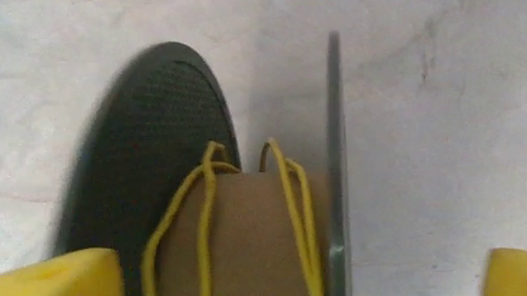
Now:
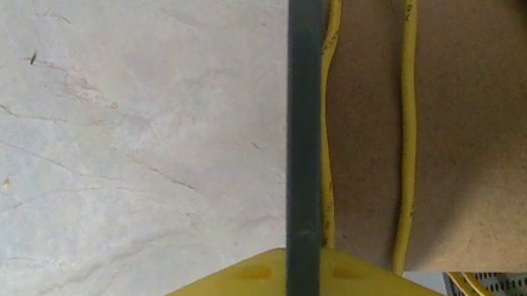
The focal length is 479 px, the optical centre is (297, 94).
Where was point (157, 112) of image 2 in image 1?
[5, 152]
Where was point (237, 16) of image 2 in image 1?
[40, 60]
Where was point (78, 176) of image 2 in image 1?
out of view
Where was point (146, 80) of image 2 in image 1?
out of view
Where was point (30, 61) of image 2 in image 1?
out of view
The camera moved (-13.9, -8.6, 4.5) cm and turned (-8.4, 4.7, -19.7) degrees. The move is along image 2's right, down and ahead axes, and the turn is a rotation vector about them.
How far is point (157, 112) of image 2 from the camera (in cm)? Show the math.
Match in image 1: (5, 152)
Lens distortion: small
With the camera's turn undone = (5, 152) rotated by (8.4, -4.7, 19.7) degrees = (-44, -31)
Disparity in x = -44 - 157 = -201 px
Pixels from centre = -44 - 297 = -341 px
Depth = (focal length * move right - pixels from centre * move ahead) / disparity = (479 * (-13.9) - (-341) * 4.5) / (-201) = (-6658.1 - (-1534.5)) / (-201) = -5123.6 / (-201) = 25.5 cm
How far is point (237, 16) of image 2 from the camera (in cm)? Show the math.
Match in image 1: (40, 60)
Lens distortion: small
With the camera's turn undone = (40, 60) rotated by (8.4, -4.7, 19.7) degrees = (19, -114)
Disparity in x = 19 - 237 = -218 px
Pixels from centre = 19 - 297 = -278 px
Depth = (focal length * move right - pixels from centre * move ahead) / disparity = (479 * (-13.9) - (-278) * 4.5) / (-218) = (-6658.1 - (-1251)) / (-218) = -5407.1 / (-218) = 24.8 cm
